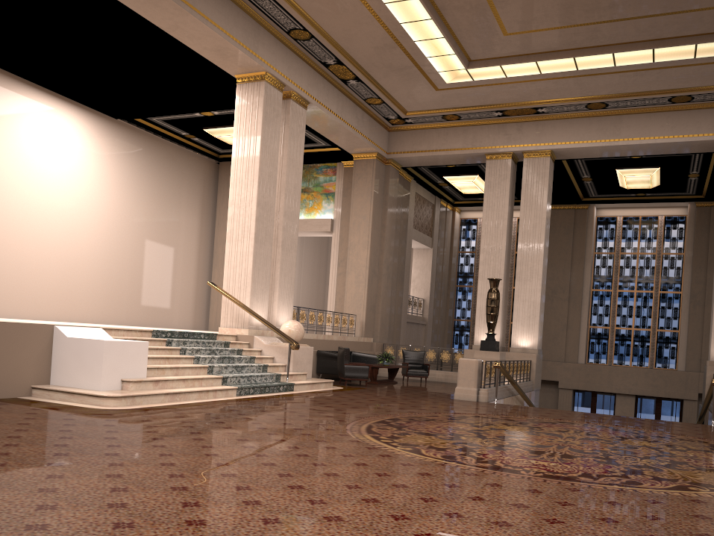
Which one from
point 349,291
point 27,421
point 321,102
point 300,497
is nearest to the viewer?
point 300,497

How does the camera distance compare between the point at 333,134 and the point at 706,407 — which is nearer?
the point at 706,407

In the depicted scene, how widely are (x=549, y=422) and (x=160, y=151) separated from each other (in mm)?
14075

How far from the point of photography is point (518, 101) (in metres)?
17.1

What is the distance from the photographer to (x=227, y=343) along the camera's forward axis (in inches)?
499

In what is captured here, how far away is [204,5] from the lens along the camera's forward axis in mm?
12037

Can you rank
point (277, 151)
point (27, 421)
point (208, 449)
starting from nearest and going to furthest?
point (208, 449) → point (27, 421) → point (277, 151)

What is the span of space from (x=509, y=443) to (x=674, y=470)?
172cm

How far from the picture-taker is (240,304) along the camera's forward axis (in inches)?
502

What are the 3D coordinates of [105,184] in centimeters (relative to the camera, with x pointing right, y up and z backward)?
(-651, 215, -1745)

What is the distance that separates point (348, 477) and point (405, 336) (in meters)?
16.8

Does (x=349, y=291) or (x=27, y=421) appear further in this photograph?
(x=349, y=291)

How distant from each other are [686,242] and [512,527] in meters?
21.2

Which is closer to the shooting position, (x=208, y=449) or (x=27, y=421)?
(x=208, y=449)

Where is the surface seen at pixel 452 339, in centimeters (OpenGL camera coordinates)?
(377, -281, -2575)

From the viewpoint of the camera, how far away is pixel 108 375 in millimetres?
8596

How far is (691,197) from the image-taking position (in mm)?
22048

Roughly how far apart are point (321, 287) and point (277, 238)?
1365cm

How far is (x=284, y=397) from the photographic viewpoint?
423 inches

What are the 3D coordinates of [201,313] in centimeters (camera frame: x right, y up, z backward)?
(-493, -146, -2092)

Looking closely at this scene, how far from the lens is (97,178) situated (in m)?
17.2

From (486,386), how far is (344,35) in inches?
340

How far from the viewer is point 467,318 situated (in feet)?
84.0
